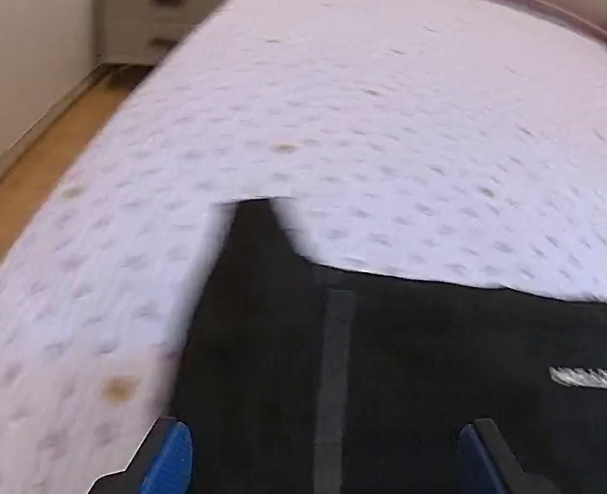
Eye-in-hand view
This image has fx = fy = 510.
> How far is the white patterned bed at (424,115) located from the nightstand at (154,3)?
Around 124.3 centimeters
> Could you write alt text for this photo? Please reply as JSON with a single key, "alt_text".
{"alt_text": "A gripper's view of a dark piece of fabric with white lettering, lying on a pale patterned bed cover, with wooden flooring off to the left."}
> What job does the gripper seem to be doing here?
Handling or folding a garment
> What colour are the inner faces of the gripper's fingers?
Blue
